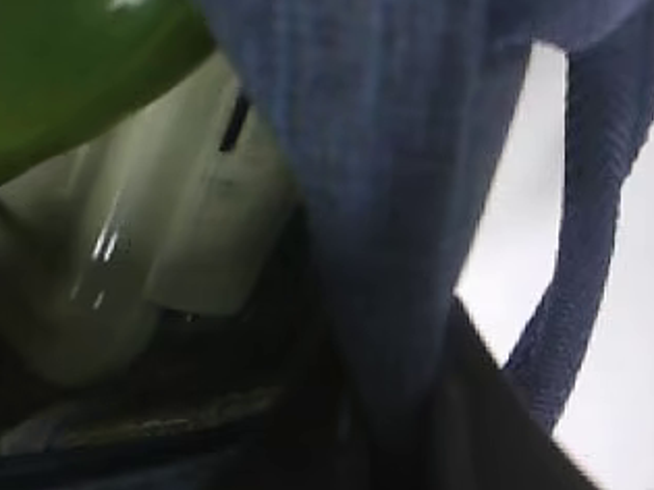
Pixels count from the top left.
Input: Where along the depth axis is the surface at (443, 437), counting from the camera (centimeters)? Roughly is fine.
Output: 9cm
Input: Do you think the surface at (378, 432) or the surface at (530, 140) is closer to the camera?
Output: The surface at (378, 432)
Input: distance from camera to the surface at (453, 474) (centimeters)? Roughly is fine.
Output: 8cm
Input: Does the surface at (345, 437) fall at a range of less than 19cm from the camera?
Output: Yes
